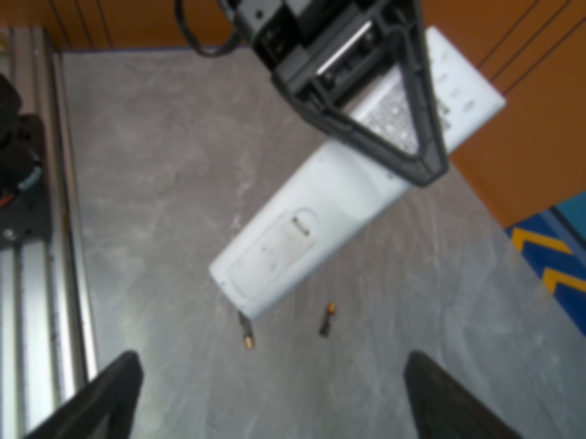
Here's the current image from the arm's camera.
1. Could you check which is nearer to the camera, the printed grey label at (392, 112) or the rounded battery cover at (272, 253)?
The printed grey label
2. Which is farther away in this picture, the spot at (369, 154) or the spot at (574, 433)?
The spot at (574, 433)
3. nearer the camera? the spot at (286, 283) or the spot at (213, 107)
The spot at (286, 283)
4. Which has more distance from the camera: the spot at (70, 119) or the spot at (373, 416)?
The spot at (70, 119)
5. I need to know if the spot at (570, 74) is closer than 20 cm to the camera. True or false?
False
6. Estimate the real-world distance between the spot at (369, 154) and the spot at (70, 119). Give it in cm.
48.2 cm
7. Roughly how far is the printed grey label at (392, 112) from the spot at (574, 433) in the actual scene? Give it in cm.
55.0 cm
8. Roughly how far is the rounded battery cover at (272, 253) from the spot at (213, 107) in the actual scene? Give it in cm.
41.5 cm
